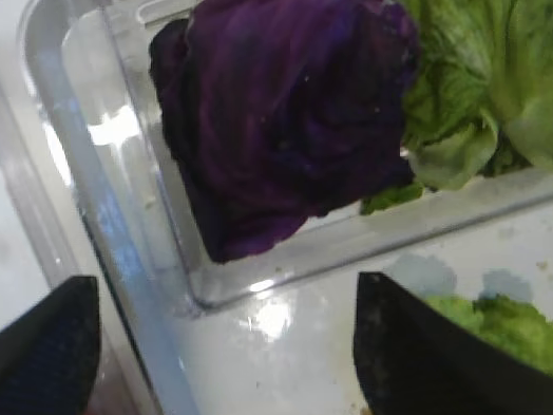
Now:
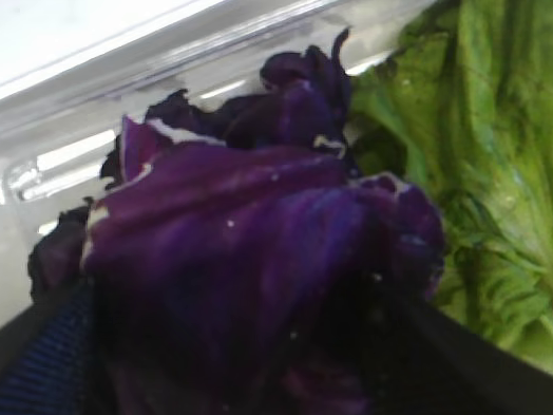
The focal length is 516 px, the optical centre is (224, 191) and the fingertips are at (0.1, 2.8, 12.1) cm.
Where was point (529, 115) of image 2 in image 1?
out of view
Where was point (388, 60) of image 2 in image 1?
out of view
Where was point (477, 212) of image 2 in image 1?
[440, 39]
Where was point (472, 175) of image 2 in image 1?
[438, 15]
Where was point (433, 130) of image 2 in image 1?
out of view
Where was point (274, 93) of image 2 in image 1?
out of view
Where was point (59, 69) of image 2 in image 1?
out of view
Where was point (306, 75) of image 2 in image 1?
out of view
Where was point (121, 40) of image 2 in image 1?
out of view
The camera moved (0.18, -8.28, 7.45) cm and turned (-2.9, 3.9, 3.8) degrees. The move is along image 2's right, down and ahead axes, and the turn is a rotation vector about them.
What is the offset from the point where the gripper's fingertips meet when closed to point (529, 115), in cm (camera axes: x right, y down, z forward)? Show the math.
In image 1: out of view, so can't triangulate
Estimated depth ≈ 13.0 cm
Right of the camera = (x - centre x) * depth / focal length = (529 - 224) * 13.0 / 516 = 7.7 cm
Down from the camera = (y - centre y) * depth / focal length = (115 - 191) * 13.0 / 516 = -1.9 cm
Offset = (right, down, depth) - fingertips = (7.7, -1.9, 13.0) - (0.1, 2.8, 12.1) = (7.6, -4.7, 0.9) cm
Would closing now pinch that exact spot? no
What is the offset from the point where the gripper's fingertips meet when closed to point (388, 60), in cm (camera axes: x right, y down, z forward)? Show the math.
In image 1: out of view, so can't triangulate
Estimated depth ≈ 14.5 cm
Right of the camera = (x - centre x) * depth / focal length = (388 - 224) * 14.5 / 516 = 4.6 cm
Down from the camera = (y - centre y) * depth / focal length = (60 - 191) * 14.5 / 516 = -3.7 cm
Offset = (right, down, depth) - fingertips = (4.6, -3.7, 14.5) - (0.1, 2.8, 12.1) = (4.5, -6.5, 2.4) cm
Would closing now pinch that exact spot? no
